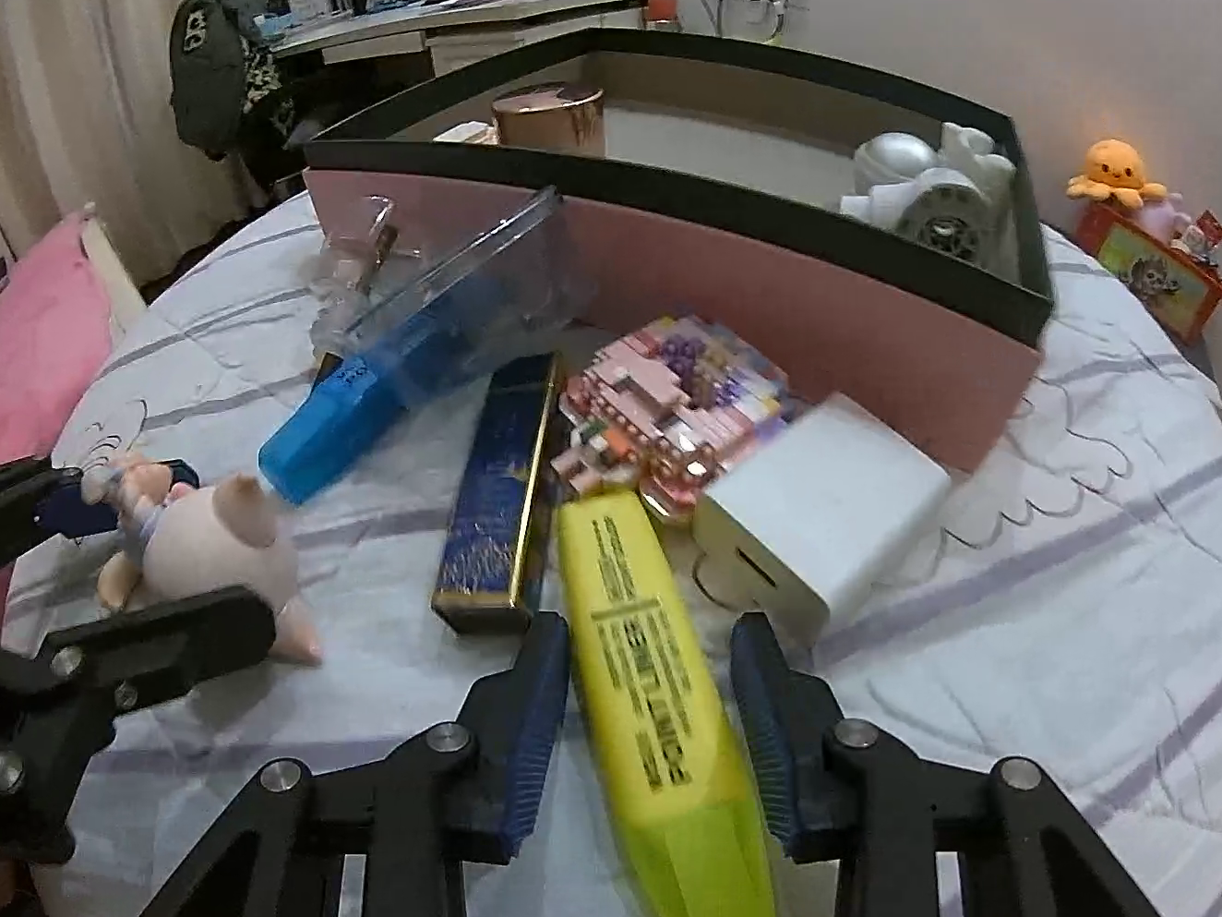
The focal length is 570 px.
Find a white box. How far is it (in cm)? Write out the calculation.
Pixel: (829, 493)
Endpoints: (746, 456), (877, 579)
Apparent span = sqrt((877 - 746)^2 + (579 - 456)^2) = 180 px
Physical span ≈ 3.9 cm
Depth = focal length * physical span / apparent span = 570 * 3.9 / 180 = 12.3 cm
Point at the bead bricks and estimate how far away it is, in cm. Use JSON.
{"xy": [676, 401], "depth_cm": 13.3}
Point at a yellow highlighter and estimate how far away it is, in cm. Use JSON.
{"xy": [667, 733], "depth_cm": 9.5}
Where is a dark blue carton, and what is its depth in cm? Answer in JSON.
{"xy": [497, 493], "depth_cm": 12.8}
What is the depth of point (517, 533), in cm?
12.1
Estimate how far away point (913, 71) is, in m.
0.91
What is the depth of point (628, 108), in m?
0.32
